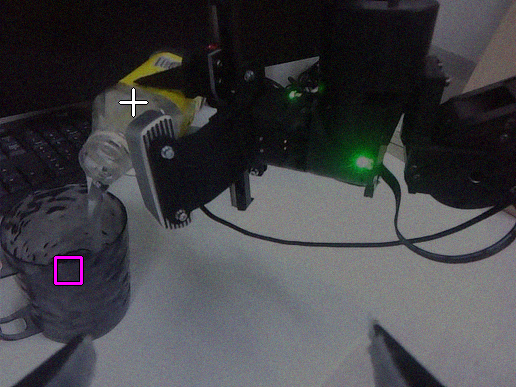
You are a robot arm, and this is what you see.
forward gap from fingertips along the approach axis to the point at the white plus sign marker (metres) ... 0.18
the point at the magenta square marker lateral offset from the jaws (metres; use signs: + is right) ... -0.11
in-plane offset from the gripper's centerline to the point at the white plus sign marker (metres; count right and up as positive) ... [-0.08, 0.01]
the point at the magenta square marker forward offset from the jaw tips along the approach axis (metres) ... 0.11
